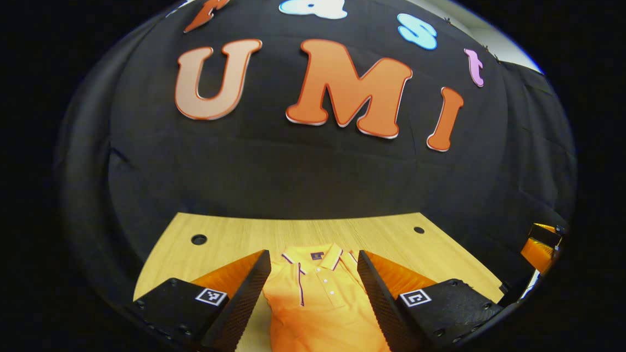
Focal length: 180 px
From where this photo was taken, how far away is the spot at 407,99? -> 489 mm
The spot at 355,117 closer than 270 mm to the lens? Reply YES or NO. -> NO
Distance of the spot at 170,227 from the lens? -> 458 mm
Could you figure out which of the spot at 412,151 and the spot at 288,95 is farther away? -> the spot at 412,151
Depth-wise, which is further back, the spot at 236,277 or the spot at 253,141? -> the spot at 253,141
